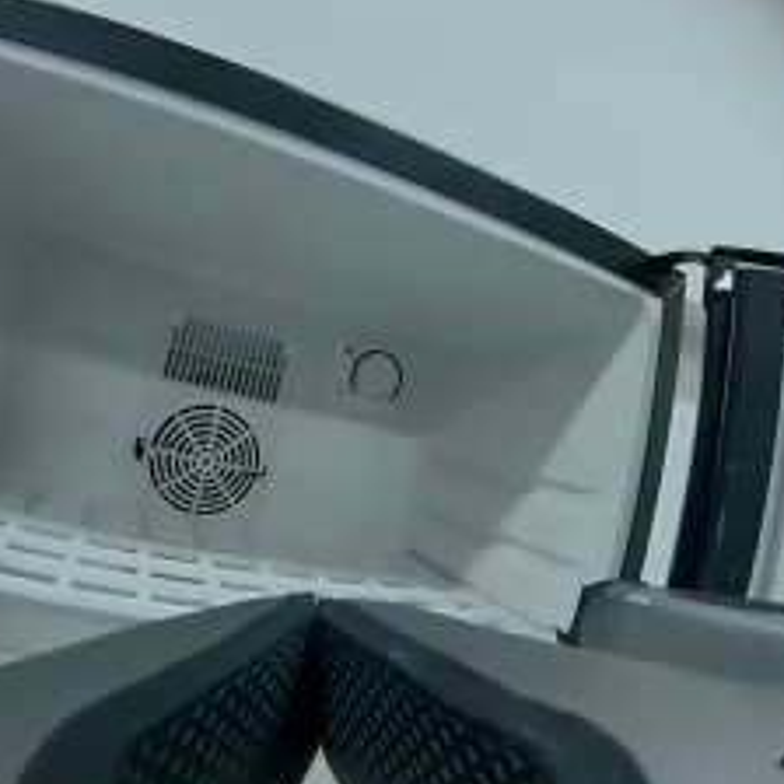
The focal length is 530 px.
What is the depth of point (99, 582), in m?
0.211
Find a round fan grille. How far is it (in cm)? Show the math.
Pixel: (201, 460)
Opposite edges: (152, 486), (256, 434)
Apparent size = √((256 - 152)² + (486 - 434)²) = 116 px
Real size ≈ 8.4 cm
Distance = focal length × real size / apparent size = 530 × 8.4 / 116 = 38.4 cm
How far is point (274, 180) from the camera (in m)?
0.215
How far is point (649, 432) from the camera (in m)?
0.250
